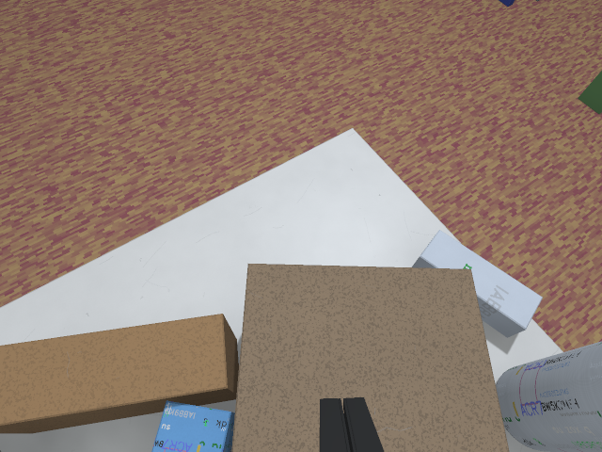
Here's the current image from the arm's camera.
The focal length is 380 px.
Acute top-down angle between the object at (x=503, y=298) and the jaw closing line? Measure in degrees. 41°.
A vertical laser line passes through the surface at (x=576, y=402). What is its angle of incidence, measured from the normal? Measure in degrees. 90°.
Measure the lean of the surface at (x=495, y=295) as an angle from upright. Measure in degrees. 90°.
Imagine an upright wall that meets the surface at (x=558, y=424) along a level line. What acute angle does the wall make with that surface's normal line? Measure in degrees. 90°.
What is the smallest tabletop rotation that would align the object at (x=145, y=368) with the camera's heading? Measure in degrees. 78°.
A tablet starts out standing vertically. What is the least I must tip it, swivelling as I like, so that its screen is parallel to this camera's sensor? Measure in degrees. 62°.
